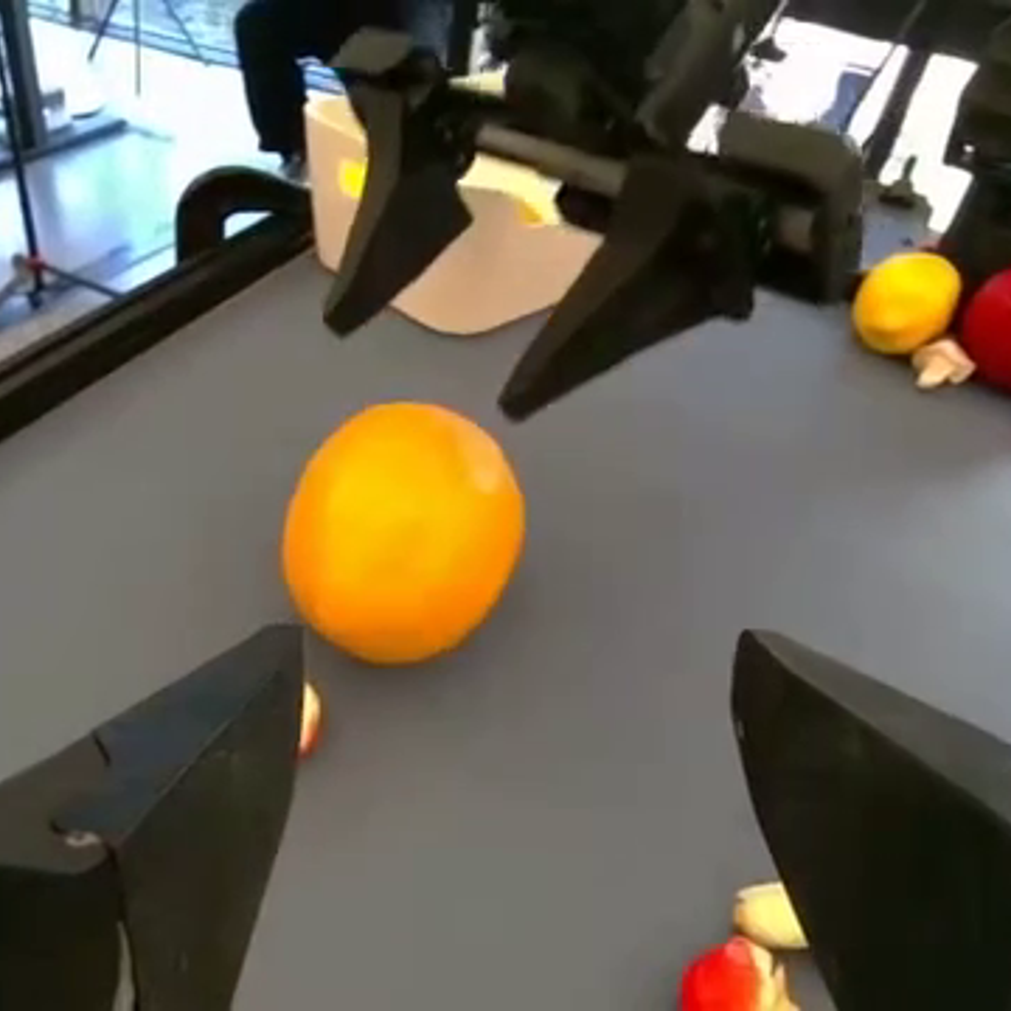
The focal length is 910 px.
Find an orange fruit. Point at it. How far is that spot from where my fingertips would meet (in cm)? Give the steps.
Where the fingertips would meet: pixel (505, 674), depth ≈ 11.0 cm
Orange fruit: pixel (402, 534), depth ≈ 25.7 cm
Ahead = object depth - fingertip depth = 25.7 - 11.0 = 14.7 cm
Right of the fingertips ≈ -1.5 cm
Down from the fingertips ≈ -1.3 cm
Distance = √(ahead² + right² + down²) = √(14.7² + (-1.5)² + (-1.3)²) = 14.8 cm
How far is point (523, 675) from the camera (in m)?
0.301
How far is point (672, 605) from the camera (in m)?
0.335
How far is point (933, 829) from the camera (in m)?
0.067
